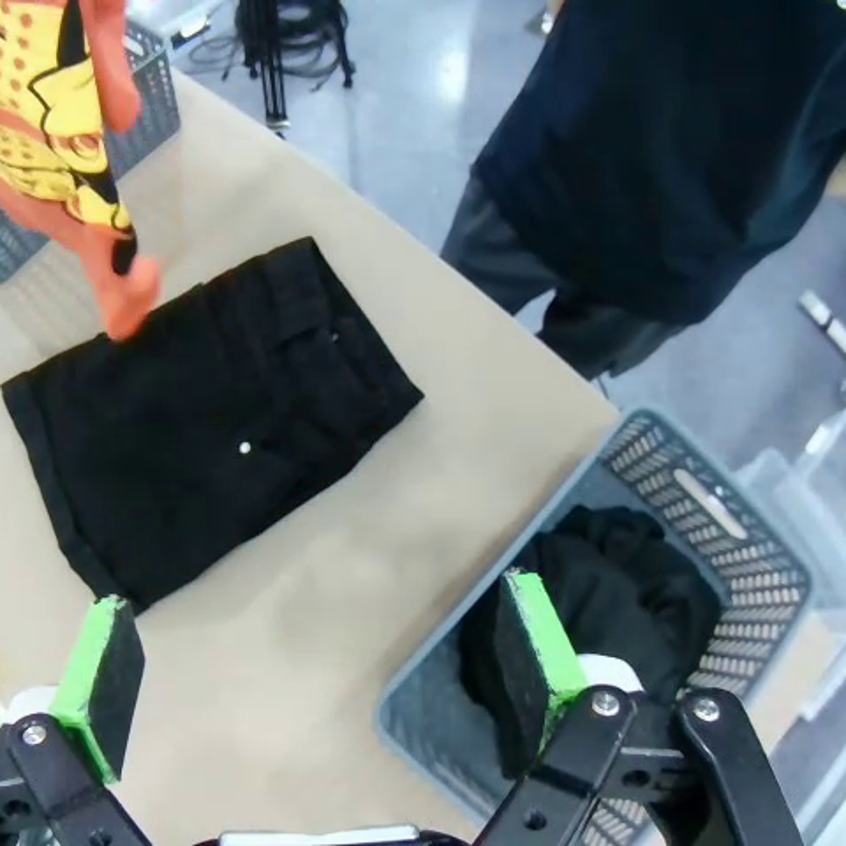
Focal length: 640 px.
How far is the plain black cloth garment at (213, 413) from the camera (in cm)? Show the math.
Physical size ≈ 32.8 cm
Endpoints: (47, 511), (368, 323)
Apparent size = √((368 - 47)² + (511 - 323)²) = 372 px
Depth = focal length × physical size / apparent size = 640 × 32.8 / 372 = 56.4 cm
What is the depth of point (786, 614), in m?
0.408
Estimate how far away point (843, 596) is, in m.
1.288
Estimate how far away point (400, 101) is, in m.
1.720
